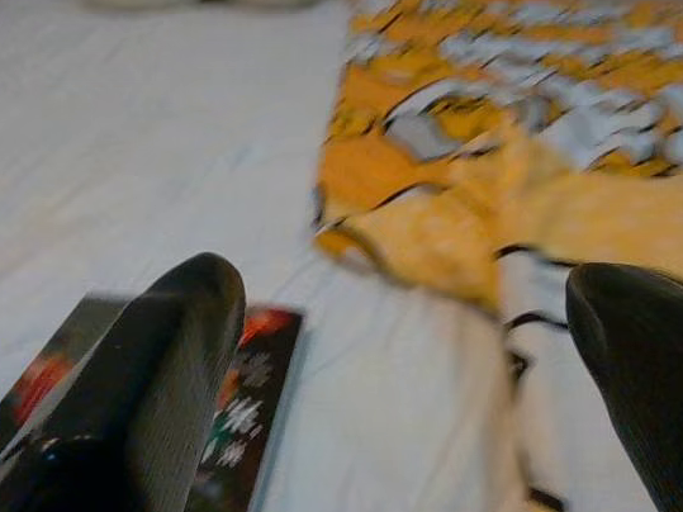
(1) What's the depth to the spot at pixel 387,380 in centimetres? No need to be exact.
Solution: 28 cm.
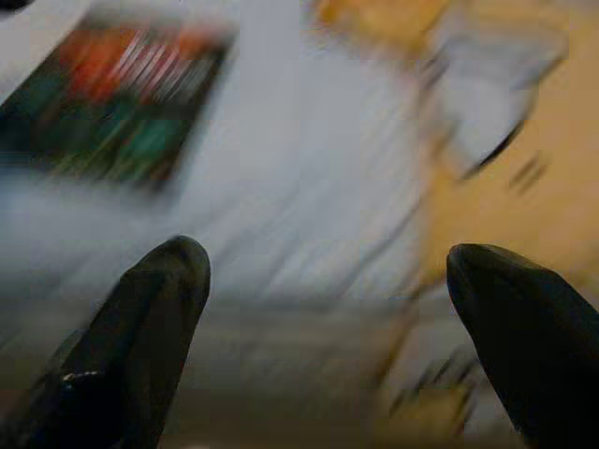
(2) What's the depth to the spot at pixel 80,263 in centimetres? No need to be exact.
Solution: 26 cm.
